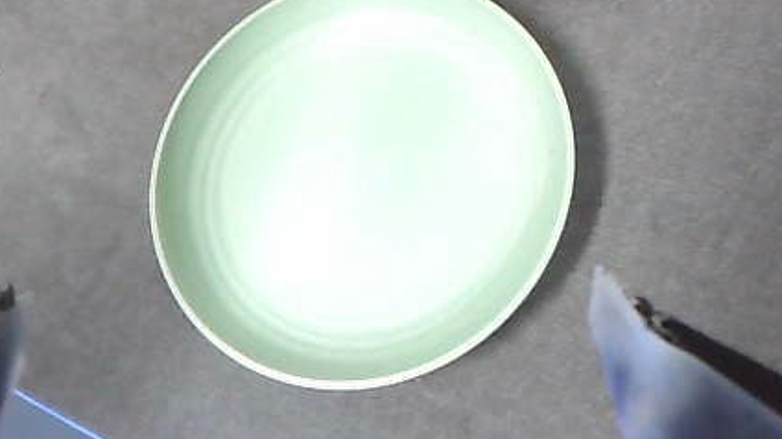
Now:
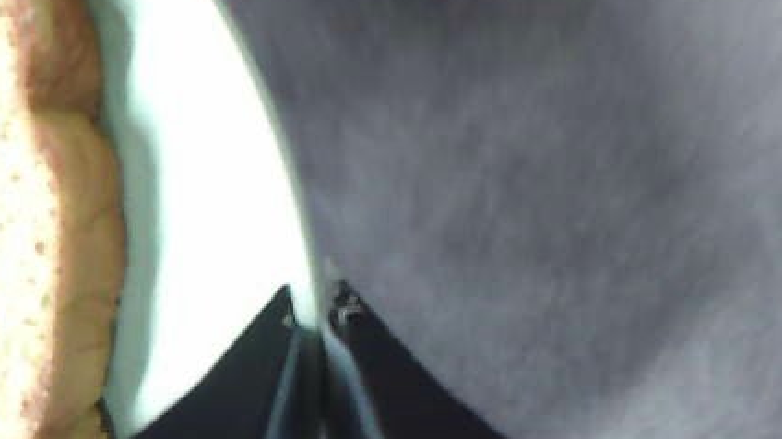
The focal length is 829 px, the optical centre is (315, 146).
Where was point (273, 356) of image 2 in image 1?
on the gripper
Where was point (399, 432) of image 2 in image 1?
on the gripper
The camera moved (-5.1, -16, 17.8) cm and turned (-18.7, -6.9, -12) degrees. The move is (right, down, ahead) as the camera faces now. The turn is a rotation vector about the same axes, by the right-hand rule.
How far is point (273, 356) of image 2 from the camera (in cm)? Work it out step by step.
In image 1: it moves with the camera, so can't triangulate
Estimated depth: about 10.4 cm
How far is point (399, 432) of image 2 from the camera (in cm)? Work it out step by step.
In image 1: it moves with the camera, so can't triangulate
Estimated depth: about 8.7 cm
